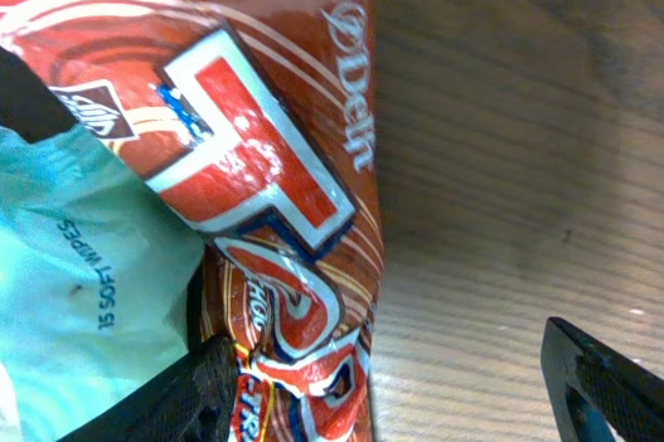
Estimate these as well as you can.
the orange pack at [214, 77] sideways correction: 24 millimetres left
